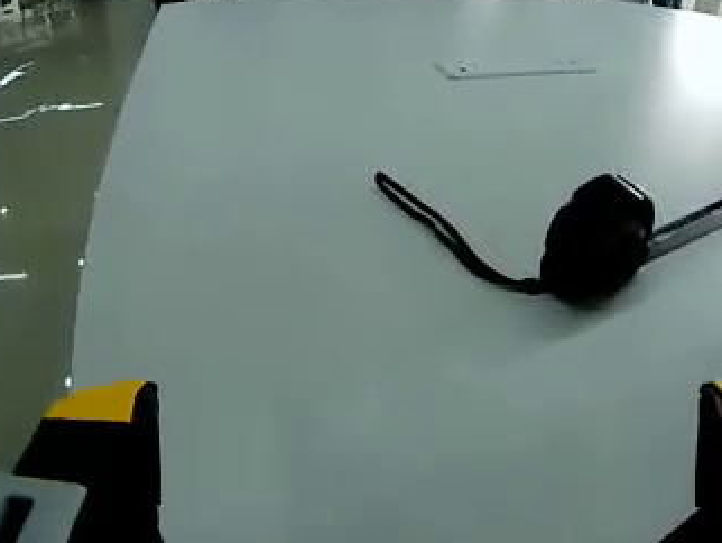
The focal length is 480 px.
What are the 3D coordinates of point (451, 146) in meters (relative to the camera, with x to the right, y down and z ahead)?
(0.096, -0.132, 0.480)

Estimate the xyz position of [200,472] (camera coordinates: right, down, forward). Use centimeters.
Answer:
(-9.4, 11.6, 23.9)

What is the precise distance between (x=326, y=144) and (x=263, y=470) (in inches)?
13.25

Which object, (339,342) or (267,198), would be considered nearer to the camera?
(339,342)

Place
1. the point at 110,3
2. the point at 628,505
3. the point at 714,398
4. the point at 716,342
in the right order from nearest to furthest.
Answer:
1. the point at 714,398
2. the point at 628,505
3. the point at 716,342
4. the point at 110,3

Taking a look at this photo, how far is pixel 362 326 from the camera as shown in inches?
12.40

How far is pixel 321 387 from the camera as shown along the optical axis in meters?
0.283

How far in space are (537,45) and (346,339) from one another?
0.722m

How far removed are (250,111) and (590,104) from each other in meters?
0.466

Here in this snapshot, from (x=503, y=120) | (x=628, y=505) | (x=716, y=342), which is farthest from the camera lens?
(x=503, y=120)

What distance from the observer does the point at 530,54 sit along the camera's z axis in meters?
0.711

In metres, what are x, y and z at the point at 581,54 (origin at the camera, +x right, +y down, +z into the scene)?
(0.407, -0.397, 0.734)

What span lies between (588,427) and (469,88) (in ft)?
1.600

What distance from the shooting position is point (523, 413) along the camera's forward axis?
0.264 metres

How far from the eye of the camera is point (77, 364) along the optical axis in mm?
282

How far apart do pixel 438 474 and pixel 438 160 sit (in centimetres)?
31.6

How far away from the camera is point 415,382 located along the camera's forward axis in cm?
28.4

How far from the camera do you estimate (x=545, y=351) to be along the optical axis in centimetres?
29.5

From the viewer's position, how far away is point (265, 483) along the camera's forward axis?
0.780 feet

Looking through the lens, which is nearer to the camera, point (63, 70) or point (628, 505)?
point (628, 505)

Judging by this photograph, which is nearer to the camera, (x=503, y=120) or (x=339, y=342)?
(x=339, y=342)

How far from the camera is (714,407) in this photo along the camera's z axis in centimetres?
8.6

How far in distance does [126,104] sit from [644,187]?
0.647 meters
